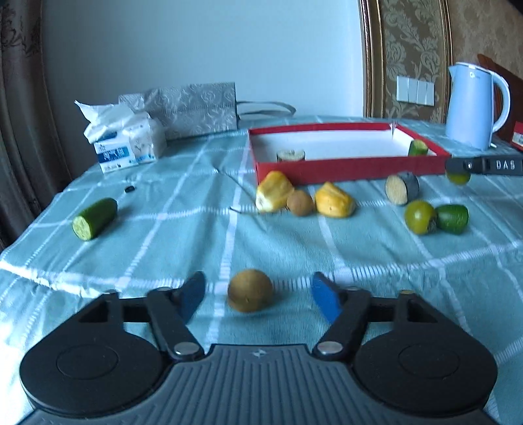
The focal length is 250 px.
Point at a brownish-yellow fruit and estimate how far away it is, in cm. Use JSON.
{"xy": [249, 291], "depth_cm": 14.7}
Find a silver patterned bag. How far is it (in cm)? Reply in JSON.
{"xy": [193, 110], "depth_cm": 51.2}
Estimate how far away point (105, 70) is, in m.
0.665
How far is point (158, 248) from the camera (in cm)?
22.0
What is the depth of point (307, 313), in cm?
15.1
